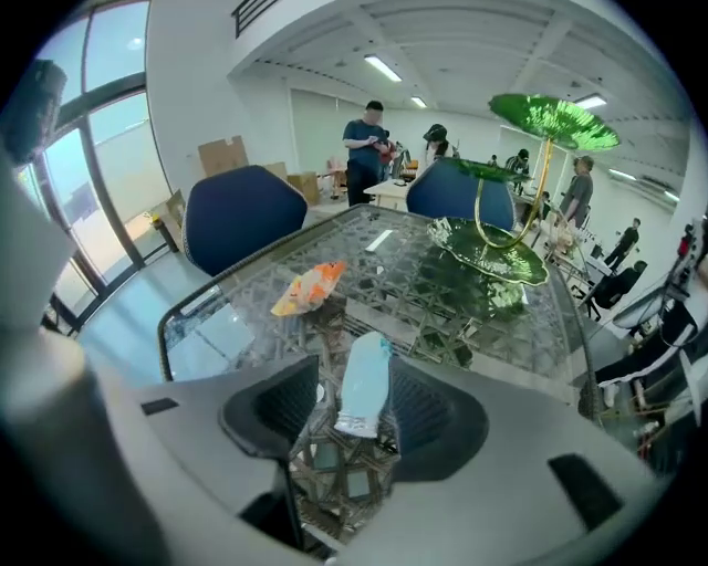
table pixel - (220, 326)
